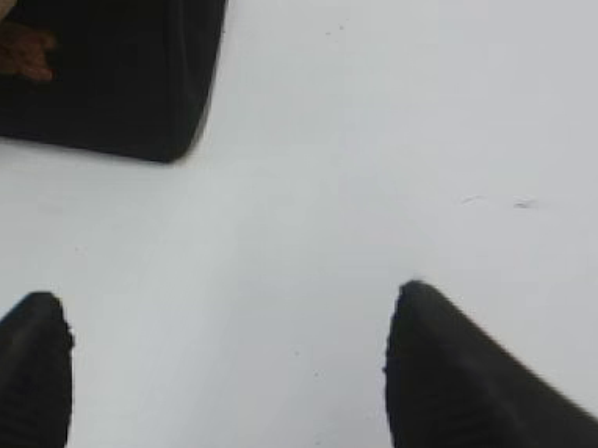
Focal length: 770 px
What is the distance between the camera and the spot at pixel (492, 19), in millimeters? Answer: I'd say 462 millimeters.
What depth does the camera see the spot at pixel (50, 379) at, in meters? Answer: 0.105 meters.
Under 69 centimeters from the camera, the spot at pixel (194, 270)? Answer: yes
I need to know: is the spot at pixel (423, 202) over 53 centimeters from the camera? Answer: no
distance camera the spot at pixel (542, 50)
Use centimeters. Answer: Maybe 45.4 centimeters.
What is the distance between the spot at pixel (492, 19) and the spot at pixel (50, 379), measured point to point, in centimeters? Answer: Somewhere around 41.2 centimeters.
